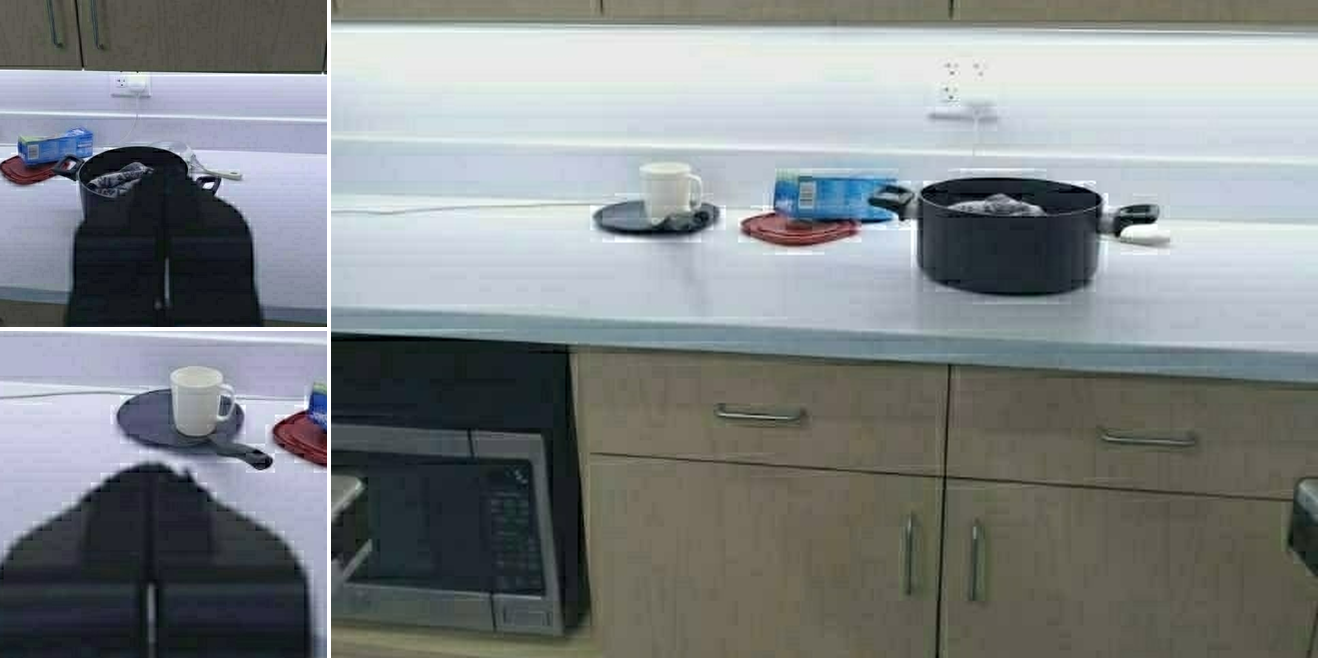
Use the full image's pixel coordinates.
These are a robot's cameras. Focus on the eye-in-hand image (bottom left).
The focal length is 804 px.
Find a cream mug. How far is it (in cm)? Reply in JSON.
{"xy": [198, 400], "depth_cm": 110.8}
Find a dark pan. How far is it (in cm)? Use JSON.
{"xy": [171, 425], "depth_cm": 117.1}
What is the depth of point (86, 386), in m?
1.301
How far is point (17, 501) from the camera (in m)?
1.011
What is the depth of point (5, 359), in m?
1.314
